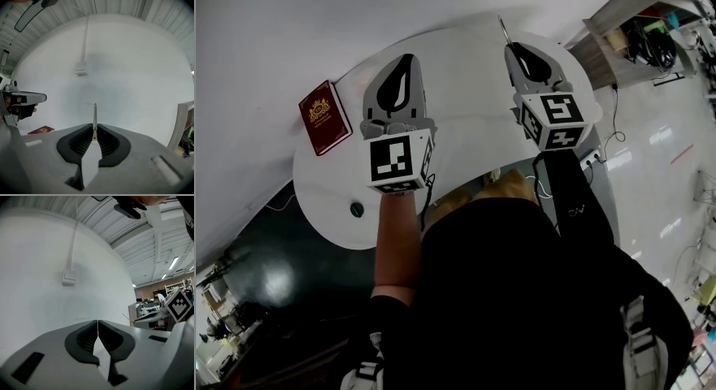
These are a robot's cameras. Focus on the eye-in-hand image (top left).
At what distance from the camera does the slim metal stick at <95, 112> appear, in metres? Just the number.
0.395

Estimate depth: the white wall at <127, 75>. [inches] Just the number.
14.5

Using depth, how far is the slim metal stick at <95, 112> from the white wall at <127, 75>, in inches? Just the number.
13.6

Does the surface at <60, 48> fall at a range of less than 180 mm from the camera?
no

